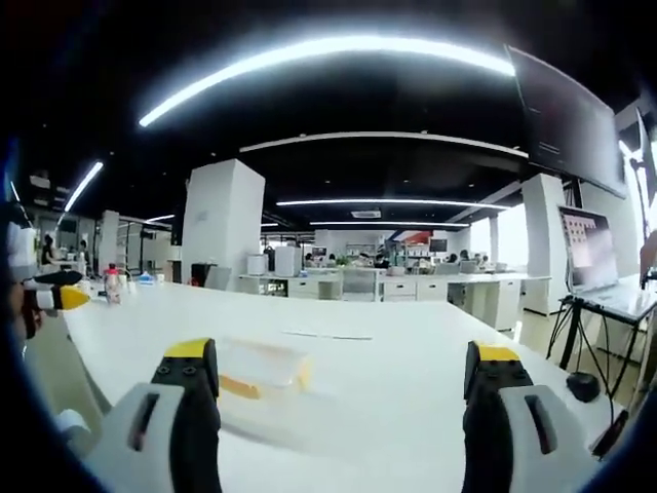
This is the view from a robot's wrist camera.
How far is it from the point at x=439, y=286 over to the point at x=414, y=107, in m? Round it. roughly 2.25 m
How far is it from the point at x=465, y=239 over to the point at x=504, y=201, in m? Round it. roughly 1.65 m
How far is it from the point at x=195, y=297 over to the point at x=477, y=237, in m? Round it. roughly 6.62 m
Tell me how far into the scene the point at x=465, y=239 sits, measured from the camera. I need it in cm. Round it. Approximately 552 cm.
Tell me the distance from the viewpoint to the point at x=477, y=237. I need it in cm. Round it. Close to 546 cm.
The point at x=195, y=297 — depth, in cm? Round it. I'd say 109 cm.
